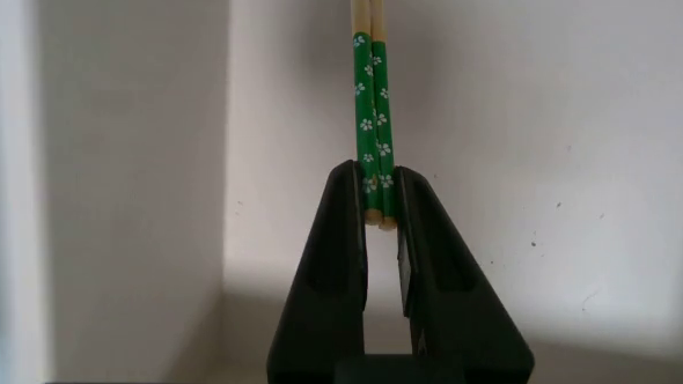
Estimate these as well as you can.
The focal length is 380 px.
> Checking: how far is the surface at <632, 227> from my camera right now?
approx. 0.228 meters
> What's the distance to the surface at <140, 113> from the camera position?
approx. 0.178 meters
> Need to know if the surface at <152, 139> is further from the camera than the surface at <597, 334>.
no
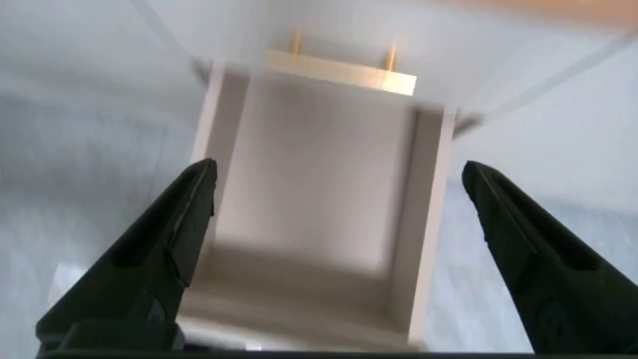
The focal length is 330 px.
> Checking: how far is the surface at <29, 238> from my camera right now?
approx. 0.972 meters
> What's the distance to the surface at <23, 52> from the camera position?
approx. 0.509 meters
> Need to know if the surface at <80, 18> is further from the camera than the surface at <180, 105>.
no
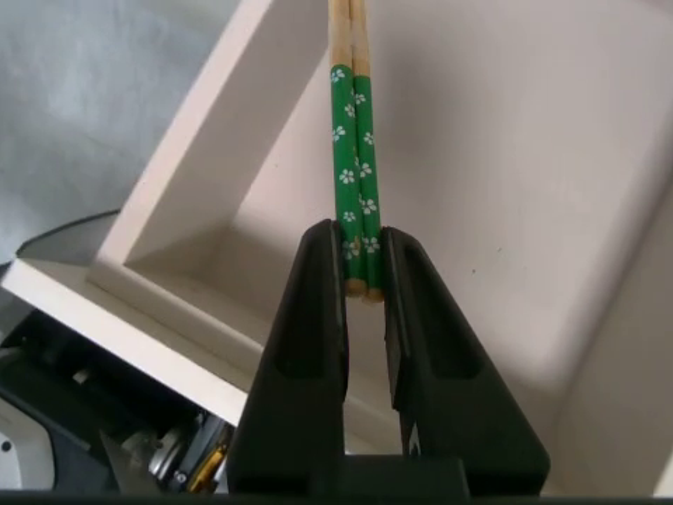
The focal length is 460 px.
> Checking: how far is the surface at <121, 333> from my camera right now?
approx. 0.246 meters
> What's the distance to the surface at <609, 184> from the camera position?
approx. 0.414 meters
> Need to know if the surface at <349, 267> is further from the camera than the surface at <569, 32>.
no
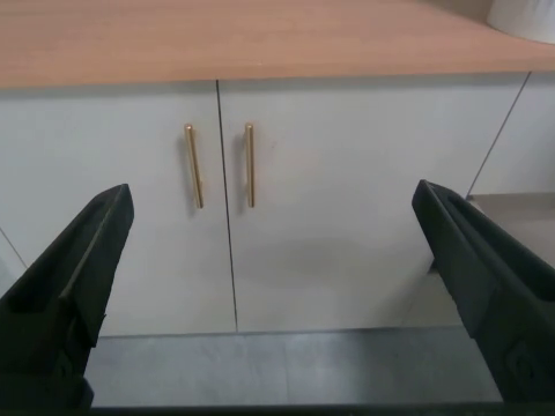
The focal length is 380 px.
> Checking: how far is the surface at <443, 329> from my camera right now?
approx. 1.106 meters
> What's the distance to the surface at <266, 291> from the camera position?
approx. 0.824 meters
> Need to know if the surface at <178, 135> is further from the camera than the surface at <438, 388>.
no
